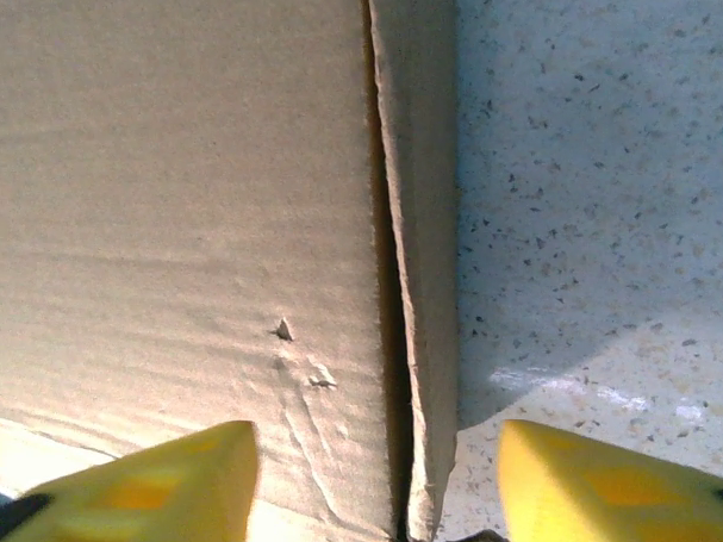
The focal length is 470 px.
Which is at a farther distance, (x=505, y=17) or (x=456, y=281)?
(x=456, y=281)

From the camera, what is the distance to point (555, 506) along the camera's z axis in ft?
0.21

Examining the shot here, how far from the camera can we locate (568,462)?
7.0cm

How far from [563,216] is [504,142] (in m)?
0.03

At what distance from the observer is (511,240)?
14.4cm

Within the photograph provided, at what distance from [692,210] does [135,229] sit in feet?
0.56

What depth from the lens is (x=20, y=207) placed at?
18.5 cm

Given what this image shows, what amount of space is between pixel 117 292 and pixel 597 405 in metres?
0.17

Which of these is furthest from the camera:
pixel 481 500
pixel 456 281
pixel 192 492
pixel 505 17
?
pixel 481 500

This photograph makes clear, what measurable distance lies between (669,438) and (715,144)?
89 mm

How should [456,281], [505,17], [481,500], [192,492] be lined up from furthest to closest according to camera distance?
[481,500] > [456,281] > [505,17] > [192,492]

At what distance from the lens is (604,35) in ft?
0.39

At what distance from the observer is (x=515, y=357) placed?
0.15m

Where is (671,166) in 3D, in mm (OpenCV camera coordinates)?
(82, -28, 121)

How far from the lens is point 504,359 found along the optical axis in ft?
0.51

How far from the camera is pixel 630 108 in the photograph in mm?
121

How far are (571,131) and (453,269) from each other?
0.05 m

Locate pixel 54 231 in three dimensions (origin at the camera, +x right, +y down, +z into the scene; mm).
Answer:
(-117, -15, 179)

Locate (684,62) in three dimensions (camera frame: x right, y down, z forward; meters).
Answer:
(0.080, -0.052, 0.113)

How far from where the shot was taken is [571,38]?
12.2cm

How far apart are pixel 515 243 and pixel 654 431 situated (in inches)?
2.90

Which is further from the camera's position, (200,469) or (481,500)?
(481,500)

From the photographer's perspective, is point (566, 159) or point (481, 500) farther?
point (481, 500)
